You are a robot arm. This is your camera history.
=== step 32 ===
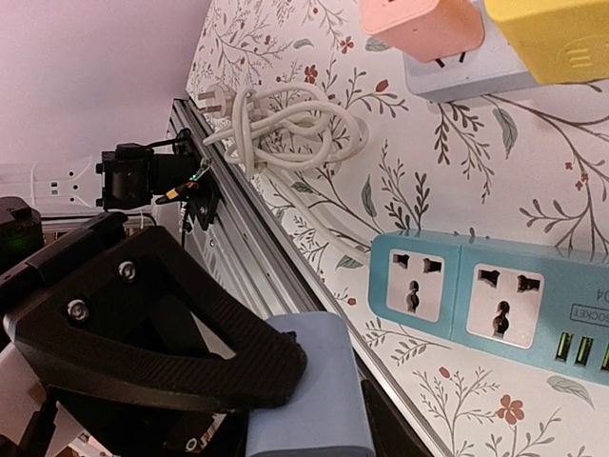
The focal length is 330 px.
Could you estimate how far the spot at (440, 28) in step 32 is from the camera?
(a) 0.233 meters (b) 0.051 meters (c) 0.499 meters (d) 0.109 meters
(d) 0.109 meters
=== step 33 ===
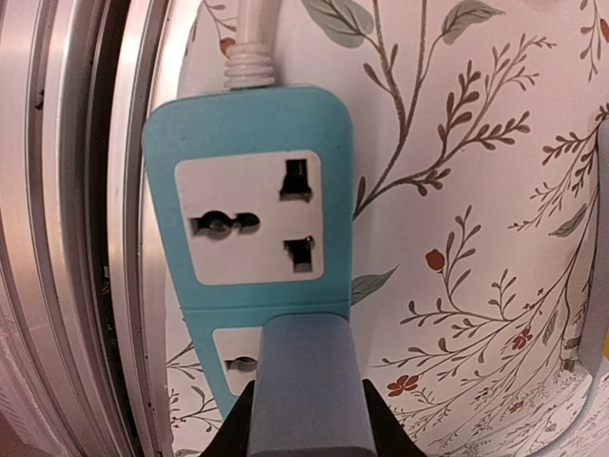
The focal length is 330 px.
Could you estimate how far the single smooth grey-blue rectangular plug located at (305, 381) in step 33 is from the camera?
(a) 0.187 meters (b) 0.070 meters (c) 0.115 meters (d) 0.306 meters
(b) 0.070 meters
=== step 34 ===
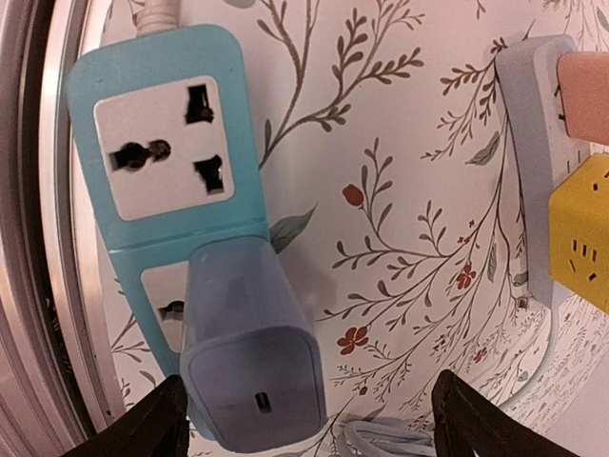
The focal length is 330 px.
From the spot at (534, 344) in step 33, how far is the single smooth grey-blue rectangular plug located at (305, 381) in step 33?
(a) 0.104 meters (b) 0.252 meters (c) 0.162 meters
(c) 0.162 meters
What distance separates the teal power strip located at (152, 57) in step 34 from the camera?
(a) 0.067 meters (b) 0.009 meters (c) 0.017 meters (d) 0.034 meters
(a) 0.067 meters
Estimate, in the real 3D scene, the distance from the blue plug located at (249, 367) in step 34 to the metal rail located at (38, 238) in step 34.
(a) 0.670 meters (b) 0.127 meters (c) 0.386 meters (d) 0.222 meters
(b) 0.127 meters
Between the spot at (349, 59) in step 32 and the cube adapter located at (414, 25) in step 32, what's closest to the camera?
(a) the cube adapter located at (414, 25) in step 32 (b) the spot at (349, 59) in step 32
(a) the cube adapter located at (414, 25) in step 32
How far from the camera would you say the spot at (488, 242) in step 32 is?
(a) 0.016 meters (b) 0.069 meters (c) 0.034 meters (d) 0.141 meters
(d) 0.141 meters
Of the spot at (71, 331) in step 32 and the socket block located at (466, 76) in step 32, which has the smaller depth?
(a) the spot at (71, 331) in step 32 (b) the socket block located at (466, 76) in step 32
(a) the spot at (71, 331) in step 32
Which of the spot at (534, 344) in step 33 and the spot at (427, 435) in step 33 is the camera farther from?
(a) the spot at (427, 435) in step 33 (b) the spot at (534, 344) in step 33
(a) the spot at (427, 435) in step 33
